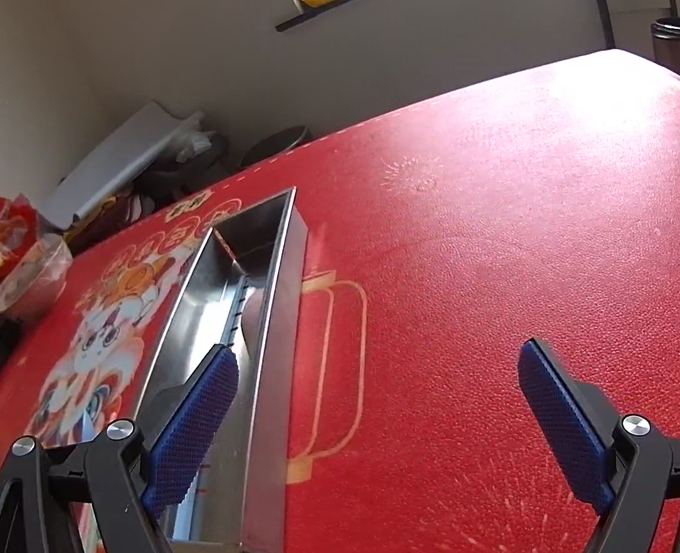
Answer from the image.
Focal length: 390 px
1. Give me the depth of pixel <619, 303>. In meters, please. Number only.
0.157
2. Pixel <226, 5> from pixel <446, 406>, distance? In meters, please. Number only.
1.295
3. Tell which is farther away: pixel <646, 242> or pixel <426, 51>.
pixel <426, 51>
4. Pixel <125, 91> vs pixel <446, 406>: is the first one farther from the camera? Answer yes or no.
yes
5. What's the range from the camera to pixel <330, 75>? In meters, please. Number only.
1.111
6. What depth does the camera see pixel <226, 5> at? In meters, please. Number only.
0.981
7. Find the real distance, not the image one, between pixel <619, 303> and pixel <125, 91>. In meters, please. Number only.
1.563
